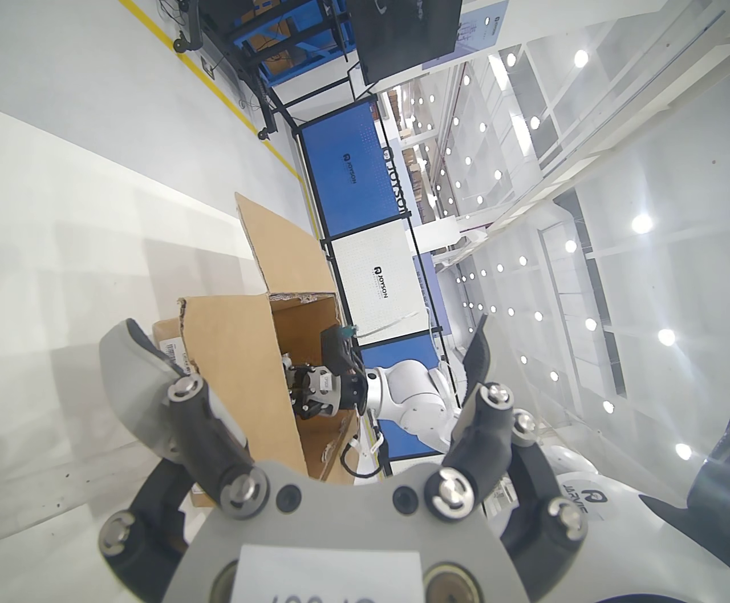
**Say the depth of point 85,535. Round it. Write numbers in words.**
Nineteen centimetres

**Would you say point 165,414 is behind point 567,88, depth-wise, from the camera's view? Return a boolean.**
False

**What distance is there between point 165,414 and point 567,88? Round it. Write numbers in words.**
Five hundred nineteen centimetres

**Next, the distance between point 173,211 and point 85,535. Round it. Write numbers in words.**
Forty centimetres

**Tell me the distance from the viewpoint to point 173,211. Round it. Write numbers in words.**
Forty-one centimetres

